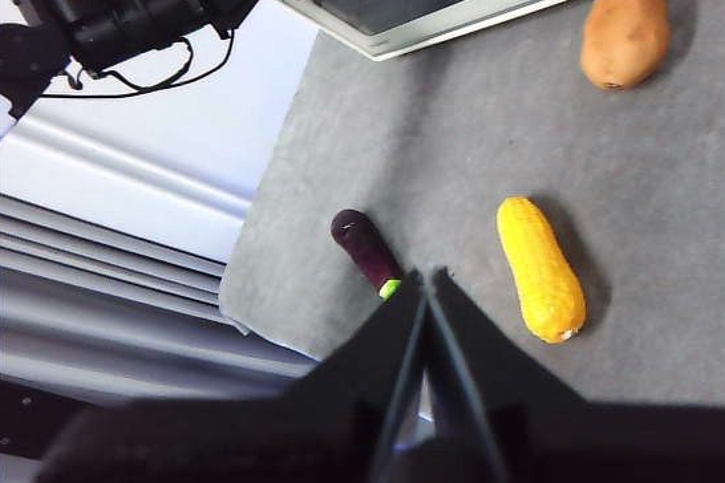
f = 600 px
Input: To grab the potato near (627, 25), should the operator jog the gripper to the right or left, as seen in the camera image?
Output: Right
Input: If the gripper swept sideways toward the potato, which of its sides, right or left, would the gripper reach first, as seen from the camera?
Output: Left
